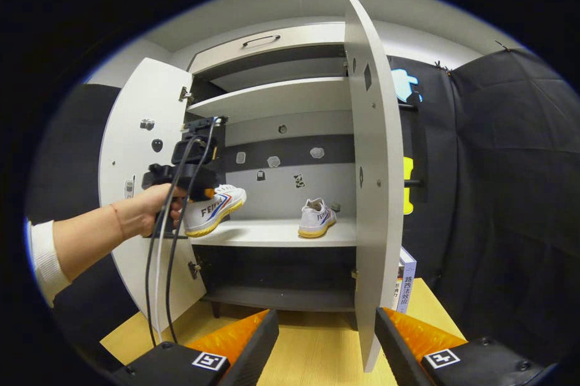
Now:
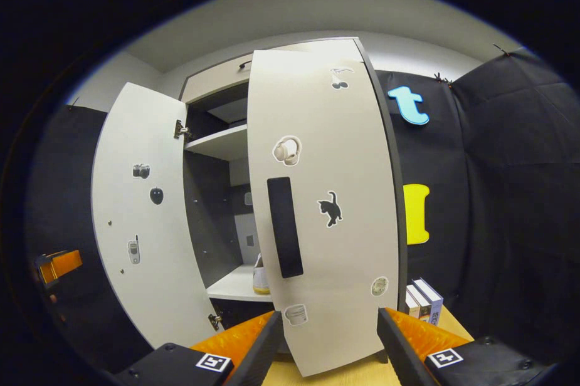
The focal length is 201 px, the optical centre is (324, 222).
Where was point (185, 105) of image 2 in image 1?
[191, 75]
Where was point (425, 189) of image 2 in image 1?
[411, 163]
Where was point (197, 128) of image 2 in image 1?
[200, 94]
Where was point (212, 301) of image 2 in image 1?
[193, 248]
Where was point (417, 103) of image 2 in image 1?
[412, 84]
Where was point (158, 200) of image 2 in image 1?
[157, 149]
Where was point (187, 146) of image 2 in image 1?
[188, 108]
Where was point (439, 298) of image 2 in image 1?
[412, 261]
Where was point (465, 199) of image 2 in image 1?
[453, 178]
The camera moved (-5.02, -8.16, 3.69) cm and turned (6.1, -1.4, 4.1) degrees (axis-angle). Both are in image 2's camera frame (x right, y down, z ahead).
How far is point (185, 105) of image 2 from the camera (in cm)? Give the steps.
Match in image 1: (191, 75)
Lens distortion: too large to triangulate
Depth by eye: about 36.6 cm
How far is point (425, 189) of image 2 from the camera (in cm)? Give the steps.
Match in image 1: (411, 163)
Lens distortion: too large to triangulate
Depth by eye: about 85.6 cm
